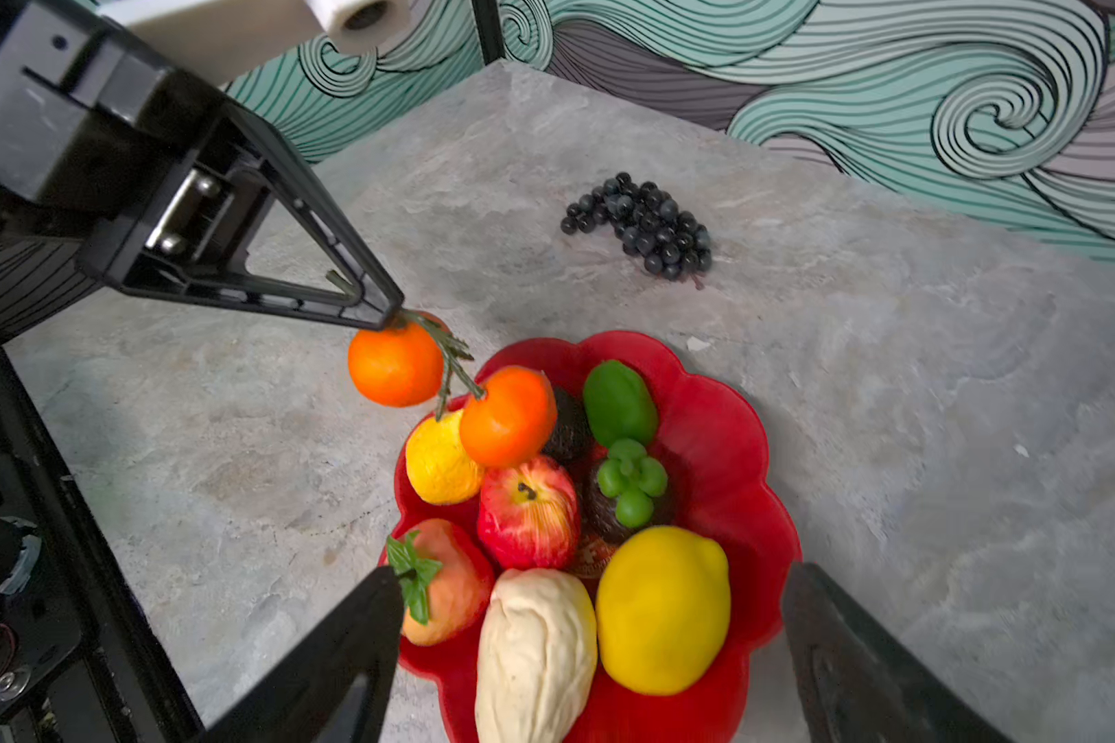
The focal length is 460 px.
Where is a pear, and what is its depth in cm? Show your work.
Position in the image: (534, 647)
Edge pixels: (478, 654), (597, 661)
Apparent span = sqrt((597 - 478)^2 + (661 - 654)^2) = 119 px
Physical span ≈ 5.9 cm
Depth = focal length * physical span / apparent span = 460 * 5.9 / 119 = 22.8 cm
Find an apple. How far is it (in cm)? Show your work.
Position in the image: (527, 512)
Edge pixels: (478, 513), (579, 511)
Apparent span = sqrt((579 - 478)^2 + (513 - 511)^2) = 101 px
Physical span ≈ 5.9 cm
Depth = focal length * physical span / apparent span = 460 * 5.9 / 101 = 26.9 cm
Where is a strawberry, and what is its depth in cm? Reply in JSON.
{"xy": [444, 579], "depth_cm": 23.8}
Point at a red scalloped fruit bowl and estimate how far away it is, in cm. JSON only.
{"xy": [719, 419], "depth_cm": 32.8}
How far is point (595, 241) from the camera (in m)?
0.51
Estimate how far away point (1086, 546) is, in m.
0.30
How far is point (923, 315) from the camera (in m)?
0.42
